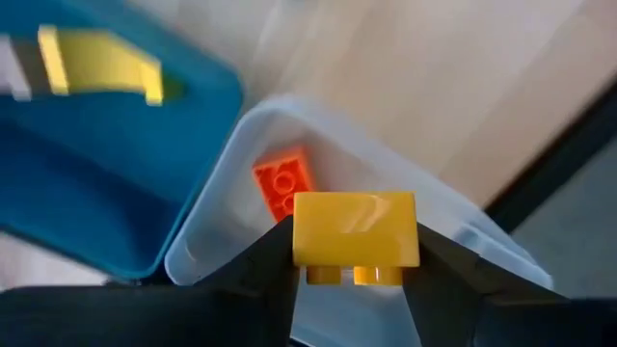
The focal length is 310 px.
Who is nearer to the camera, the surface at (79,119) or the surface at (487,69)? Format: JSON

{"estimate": "surface at (487,69)"}

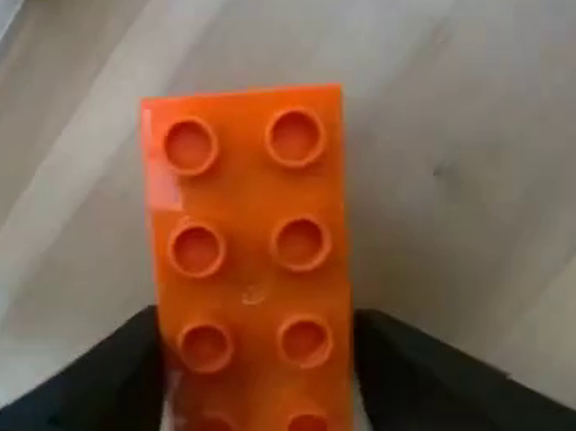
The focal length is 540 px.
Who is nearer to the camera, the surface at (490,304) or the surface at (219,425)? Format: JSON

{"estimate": "surface at (219,425)"}

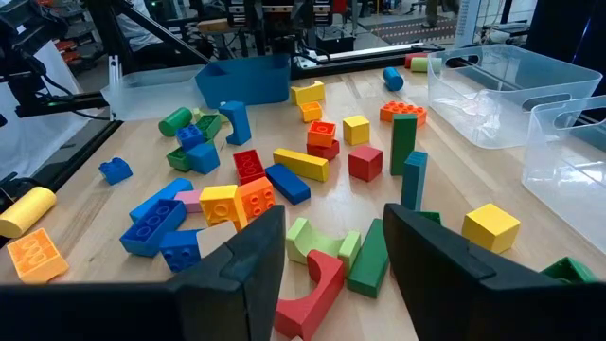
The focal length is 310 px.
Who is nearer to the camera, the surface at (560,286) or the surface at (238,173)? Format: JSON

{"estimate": "surface at (560,286)"}

